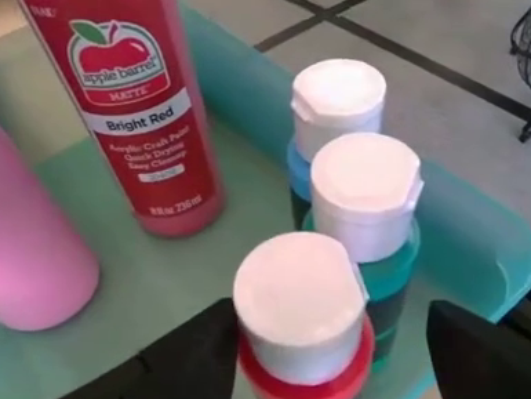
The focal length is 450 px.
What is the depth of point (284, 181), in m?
0.243
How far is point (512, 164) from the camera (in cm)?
135.8
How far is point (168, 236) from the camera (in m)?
0.225
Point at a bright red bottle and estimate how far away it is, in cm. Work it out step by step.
Location: (126, 108)
Edges: (86, 127), (192, 68)
Apparent size = √((192 - 86)² + (127 - 68)²) = 121 px
Physical size ≈ 4.6 cm
Distance from the camera = focal length · physical size / apparent size = 450 · 4.6 / 121 = 17.1 cm
